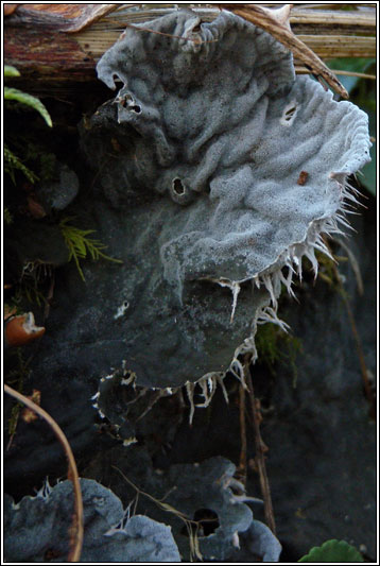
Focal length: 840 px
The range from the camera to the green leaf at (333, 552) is 192 millimeters.
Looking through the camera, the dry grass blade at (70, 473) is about 152 millimeters away.
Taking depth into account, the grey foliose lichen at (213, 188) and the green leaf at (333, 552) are 89 millimeters apart.
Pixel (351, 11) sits 192 millimeters from the camera.
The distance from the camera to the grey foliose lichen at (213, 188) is 166 millimeters.
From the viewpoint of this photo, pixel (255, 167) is 166 millimeters away.
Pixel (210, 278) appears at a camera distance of 163 millimeters.
